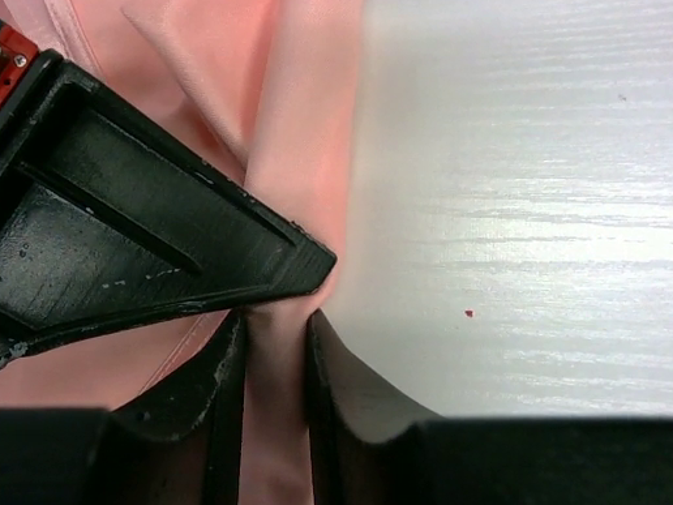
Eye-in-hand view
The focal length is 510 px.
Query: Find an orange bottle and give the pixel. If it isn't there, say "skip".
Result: skip
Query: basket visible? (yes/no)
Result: No
